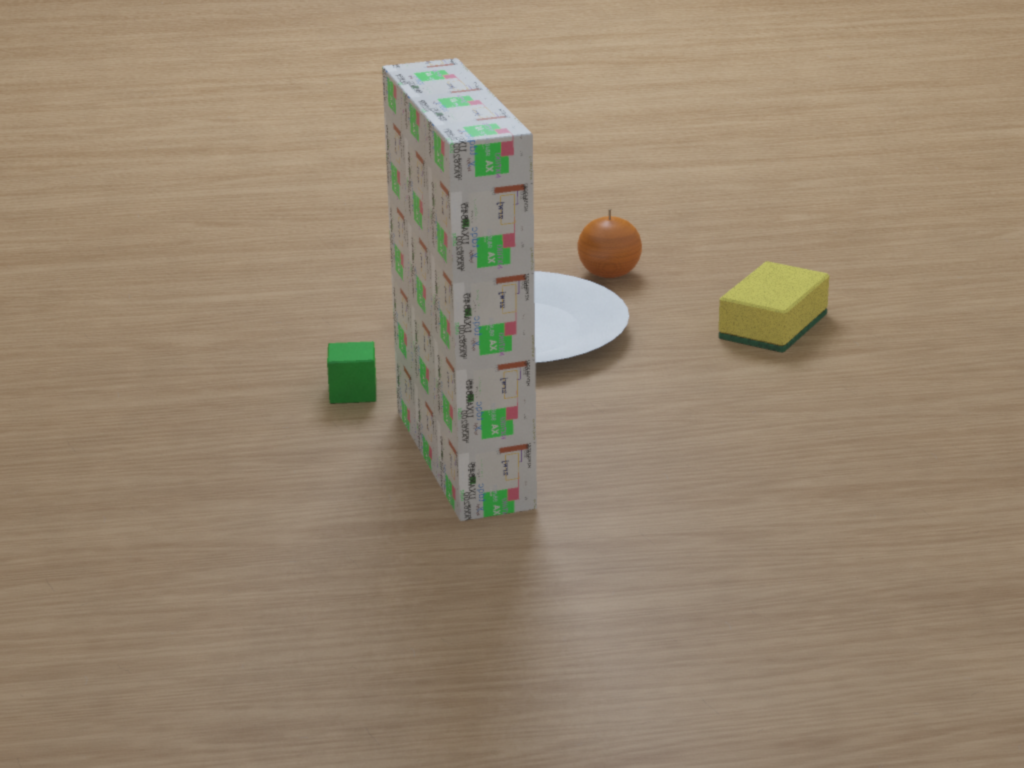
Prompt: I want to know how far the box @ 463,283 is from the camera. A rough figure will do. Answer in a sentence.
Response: The distance between the camera and the box @ 463,283 comes out to 139 cm.

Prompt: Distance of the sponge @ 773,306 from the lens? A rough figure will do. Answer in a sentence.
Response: The sponge @ 773,306 has a depth from the camera of 173 cm.

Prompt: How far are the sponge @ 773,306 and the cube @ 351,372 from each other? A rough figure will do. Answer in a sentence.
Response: The straight-line distance between the sponge @ 773,306 and the cube @ 351,372 is 37 cm.

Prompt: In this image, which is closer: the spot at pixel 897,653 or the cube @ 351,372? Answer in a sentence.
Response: The nearer to the camera, of the spot at pixel 897,653 and the cube @ 351,372, is the spot at pixel 897,653.

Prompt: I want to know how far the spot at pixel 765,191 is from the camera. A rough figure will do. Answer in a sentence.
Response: From where the picture was taken, the spot at pixel 765,191 is about 210 cm away.

